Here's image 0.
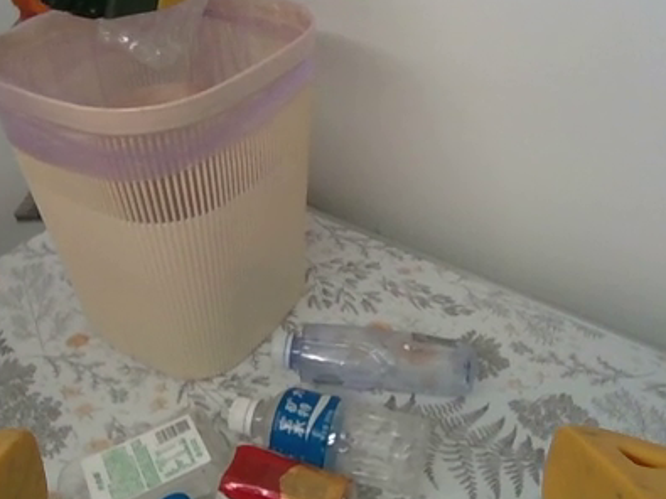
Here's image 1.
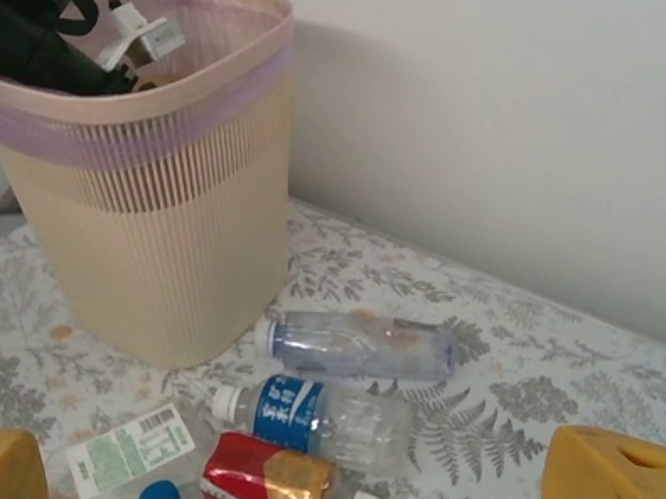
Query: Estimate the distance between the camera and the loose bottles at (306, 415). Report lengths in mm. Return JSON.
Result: {"value_mm": 529}
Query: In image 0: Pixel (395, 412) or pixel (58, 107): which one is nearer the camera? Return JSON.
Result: {"value": "pixel (58, 107)"}
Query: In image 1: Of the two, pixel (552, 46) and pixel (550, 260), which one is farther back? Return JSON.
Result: {"value": "pixel (550, 260)"}
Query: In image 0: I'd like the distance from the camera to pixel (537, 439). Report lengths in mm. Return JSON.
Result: {"value_mm": 588}
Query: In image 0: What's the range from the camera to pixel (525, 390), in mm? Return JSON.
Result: {"value_mm": 630}
